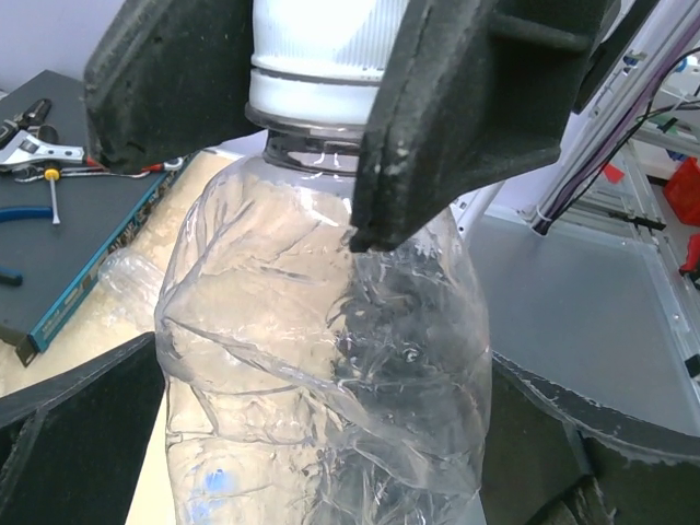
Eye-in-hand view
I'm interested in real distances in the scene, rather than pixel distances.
the spot at pixel (x=272, y=59) → the spot at pixel (x=481, y=277) length: 0.723 m.
the spot at pixel (x=261, y=74) depth from viewpoint: 0.082 m.
farther one between the spot at pixel (x=93, y=310) and the spot at pixel (x=611, y=404): The spot at pixel (x=611, y=404).
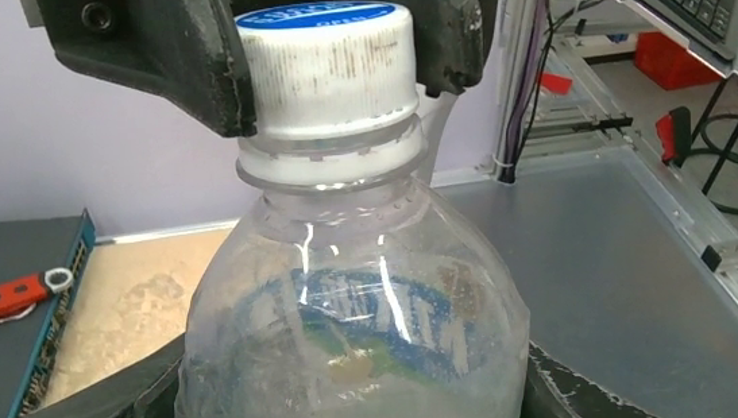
the spot at pixel (x=502, y=134) → the spot at pixel (x=288, y=20) length: 0.838 m.
the spot at pixel (x=400, y=364) depth from viewpoint: 0.090 m.
farther one between the spot at pixel (x=502, y=134) and the spot at pixel (x=730, y=326): The spot at pixel (x=502, y=134).
